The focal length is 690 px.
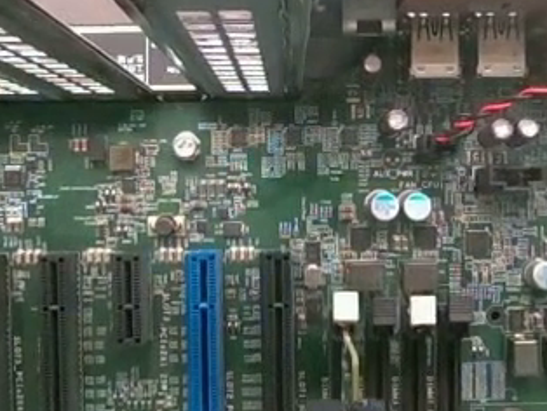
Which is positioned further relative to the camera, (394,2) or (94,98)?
(94,98)

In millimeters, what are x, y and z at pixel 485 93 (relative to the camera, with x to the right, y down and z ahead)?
(60, -32, 192)

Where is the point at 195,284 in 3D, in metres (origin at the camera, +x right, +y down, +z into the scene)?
(-0.021, 0.022, 0.189)

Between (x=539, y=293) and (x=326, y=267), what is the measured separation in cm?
6.2

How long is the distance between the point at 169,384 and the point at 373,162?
0.086 m

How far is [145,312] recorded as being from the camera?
19.1cm

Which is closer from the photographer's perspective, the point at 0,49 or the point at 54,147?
the point at 0,49

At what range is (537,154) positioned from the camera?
19.3 centimetres

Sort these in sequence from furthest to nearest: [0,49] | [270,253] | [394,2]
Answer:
[270,253] → [394,2] → [0,49]

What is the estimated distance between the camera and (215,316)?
189 millimetres

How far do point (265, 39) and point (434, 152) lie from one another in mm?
86

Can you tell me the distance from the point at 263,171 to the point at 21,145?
69 mm

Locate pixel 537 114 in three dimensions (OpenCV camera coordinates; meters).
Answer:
(0.076, -0.026, 0.193)

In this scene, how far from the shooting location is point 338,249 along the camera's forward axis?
0.643ft

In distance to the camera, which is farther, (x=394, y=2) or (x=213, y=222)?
(x=213, y=222)

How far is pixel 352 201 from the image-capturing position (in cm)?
19.6

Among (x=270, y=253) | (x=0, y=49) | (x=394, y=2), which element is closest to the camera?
(x=0, y=49)

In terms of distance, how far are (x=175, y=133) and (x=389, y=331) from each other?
0.267 ft

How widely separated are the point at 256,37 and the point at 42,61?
48 mm

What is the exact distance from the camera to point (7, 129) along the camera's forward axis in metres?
0.198

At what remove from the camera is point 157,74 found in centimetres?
16.3

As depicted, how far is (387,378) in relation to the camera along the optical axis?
194 mm

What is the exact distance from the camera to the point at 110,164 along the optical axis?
196 millimetres
